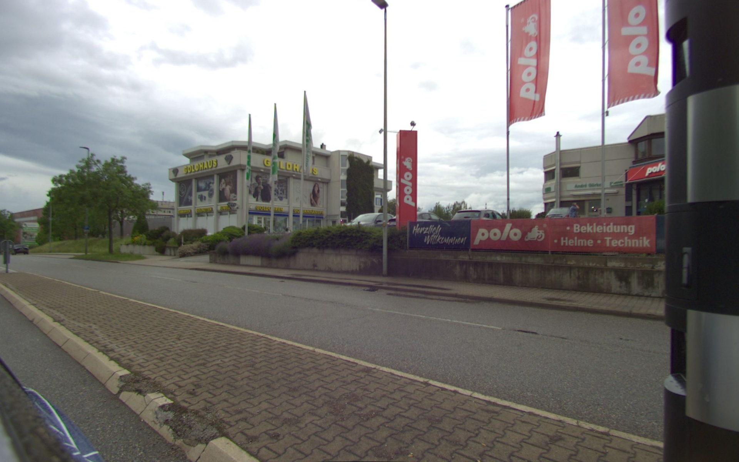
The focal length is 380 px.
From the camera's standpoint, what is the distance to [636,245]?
9948 millimetres

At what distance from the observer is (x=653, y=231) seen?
971 centimetres

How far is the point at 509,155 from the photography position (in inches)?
510

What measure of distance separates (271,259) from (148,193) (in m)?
21.5

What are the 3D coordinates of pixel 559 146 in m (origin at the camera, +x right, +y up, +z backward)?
(16.61, 6.84, -32.69)

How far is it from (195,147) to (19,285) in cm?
4009

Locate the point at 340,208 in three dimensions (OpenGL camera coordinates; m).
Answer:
(-3.10, 2.72, -49.81)

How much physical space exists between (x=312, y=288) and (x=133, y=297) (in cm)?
480

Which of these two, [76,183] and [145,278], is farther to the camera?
[76,183]

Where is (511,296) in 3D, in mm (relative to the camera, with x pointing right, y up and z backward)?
(3876, -1688, -10051)

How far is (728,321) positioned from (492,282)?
572 cm

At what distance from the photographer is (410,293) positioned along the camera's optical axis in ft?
37.0

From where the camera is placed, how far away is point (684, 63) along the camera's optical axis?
60.5 inches

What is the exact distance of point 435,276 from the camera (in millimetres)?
13513

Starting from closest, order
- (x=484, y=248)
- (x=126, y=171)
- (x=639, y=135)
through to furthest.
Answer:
(x=484, y=248)
(x=639, y=135)
(x=126, y=171)

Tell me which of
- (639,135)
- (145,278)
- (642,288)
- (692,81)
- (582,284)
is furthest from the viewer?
(639,135)

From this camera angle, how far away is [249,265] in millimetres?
21023

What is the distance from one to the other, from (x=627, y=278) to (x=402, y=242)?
720 cm

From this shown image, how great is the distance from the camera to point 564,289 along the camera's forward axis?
10768 millimetres

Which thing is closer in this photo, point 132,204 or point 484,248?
point 484,248

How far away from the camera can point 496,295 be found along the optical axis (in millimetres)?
10284

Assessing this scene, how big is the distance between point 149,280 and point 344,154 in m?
38.0

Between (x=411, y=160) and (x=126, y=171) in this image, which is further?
(x=126, y=171)
